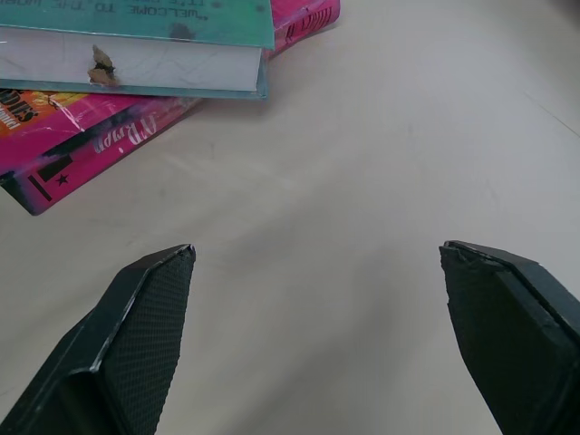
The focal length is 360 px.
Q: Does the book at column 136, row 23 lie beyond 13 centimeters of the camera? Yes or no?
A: Yes.
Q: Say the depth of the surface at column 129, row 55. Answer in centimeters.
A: About 16.1 centimeters.
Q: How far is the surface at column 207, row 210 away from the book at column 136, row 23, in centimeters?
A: About 9.0 centimeters.
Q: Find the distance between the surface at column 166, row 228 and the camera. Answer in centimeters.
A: About 16.3 centimeters.
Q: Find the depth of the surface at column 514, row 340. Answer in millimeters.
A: About 68 millimeters.
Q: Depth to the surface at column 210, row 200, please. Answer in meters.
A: About 0.174 meters.
